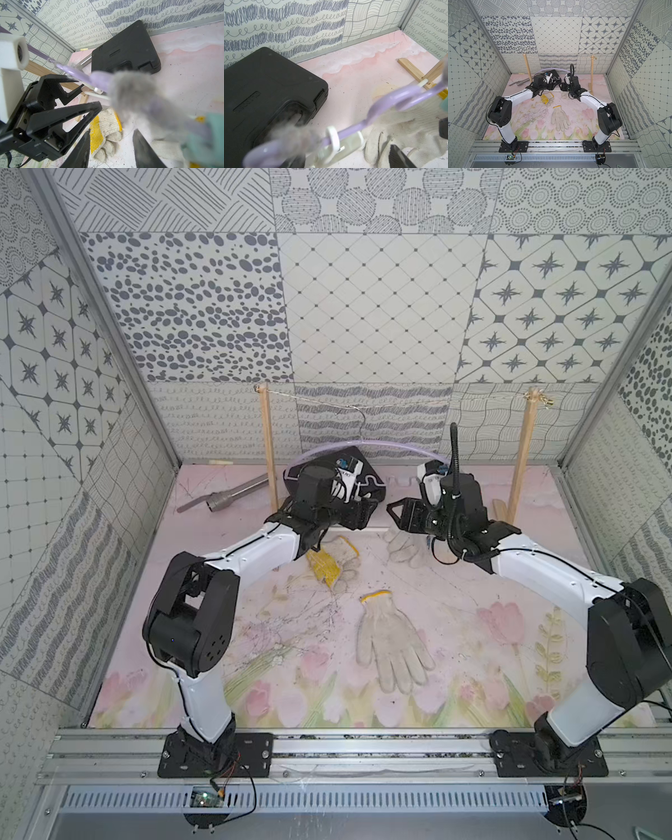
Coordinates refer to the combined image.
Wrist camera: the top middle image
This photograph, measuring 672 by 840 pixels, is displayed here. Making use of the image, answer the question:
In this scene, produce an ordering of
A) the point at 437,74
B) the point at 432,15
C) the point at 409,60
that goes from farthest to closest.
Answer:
the point at 432,15 → the point at 409,60 → the point at 437,74

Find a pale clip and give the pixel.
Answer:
(344,145)

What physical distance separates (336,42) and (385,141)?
351mm

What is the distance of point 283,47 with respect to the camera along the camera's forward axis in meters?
0.352

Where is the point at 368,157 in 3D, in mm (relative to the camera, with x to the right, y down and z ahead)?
(68, 144, 239)

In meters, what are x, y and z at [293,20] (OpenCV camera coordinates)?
(-0.106, -0.150, 0.313)

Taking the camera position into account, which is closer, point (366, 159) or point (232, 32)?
point (366, 159)

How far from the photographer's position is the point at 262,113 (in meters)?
0.207

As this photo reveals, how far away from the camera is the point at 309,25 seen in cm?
34.5

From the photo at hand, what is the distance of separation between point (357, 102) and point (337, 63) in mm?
140

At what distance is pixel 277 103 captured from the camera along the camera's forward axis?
22.0cm

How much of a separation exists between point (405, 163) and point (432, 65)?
1.686ft

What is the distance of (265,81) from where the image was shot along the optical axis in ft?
0.796

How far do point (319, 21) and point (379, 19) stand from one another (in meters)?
0.286

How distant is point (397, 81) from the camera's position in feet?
1.212

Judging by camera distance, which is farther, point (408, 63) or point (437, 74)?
point (408, 63)

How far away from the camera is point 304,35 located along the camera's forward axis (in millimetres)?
358

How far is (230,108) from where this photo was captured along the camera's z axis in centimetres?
20.7
